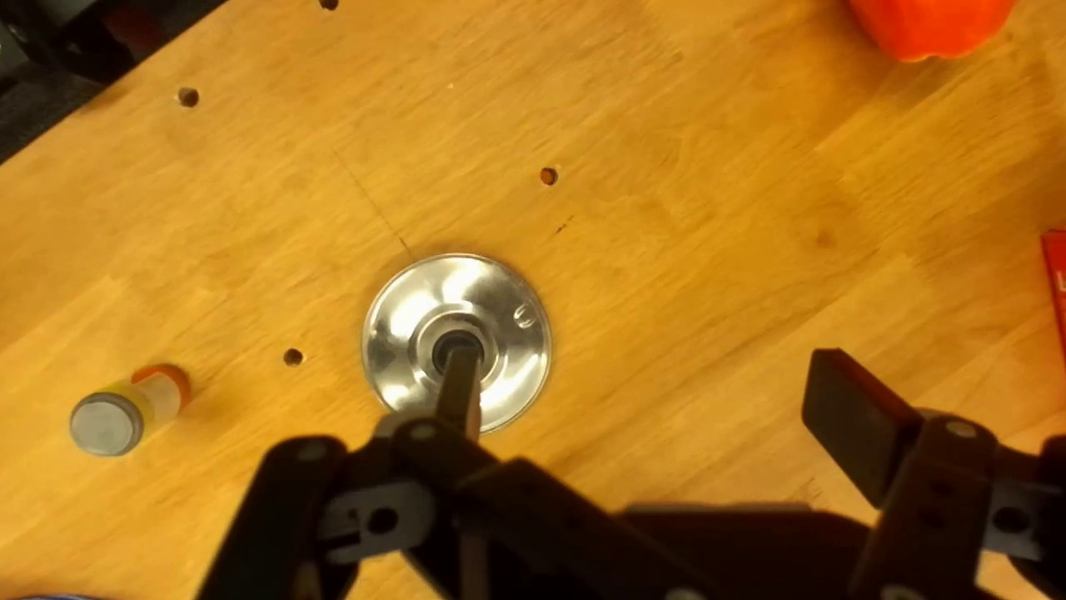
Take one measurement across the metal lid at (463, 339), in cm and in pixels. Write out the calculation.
True span ≈ 9.5 cm
Edges: (367, 315), (549, 361)
Span in pixels = sqrt((549 - 367)^2 + (361 - 315)^2) = 188 px
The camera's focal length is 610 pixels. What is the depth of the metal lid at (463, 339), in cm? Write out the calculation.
Distance from the camera = focal length * true span / span in pixels = 610 * 9.5 / 188 = 30.8 cm
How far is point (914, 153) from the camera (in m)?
0.326
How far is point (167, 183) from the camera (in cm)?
29.5
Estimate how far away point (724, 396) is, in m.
0.335
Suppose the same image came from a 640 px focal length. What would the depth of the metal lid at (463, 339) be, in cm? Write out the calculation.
Distance from the camera = focal length * true span / span in pixels = 640 * 9.5 / 188 = 32.3 cm
